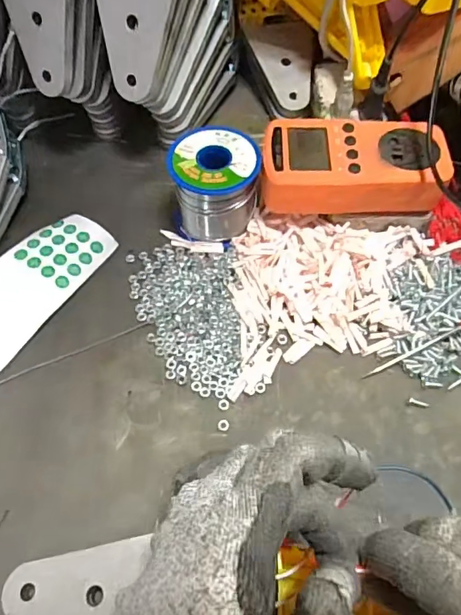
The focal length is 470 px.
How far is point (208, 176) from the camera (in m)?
0.33
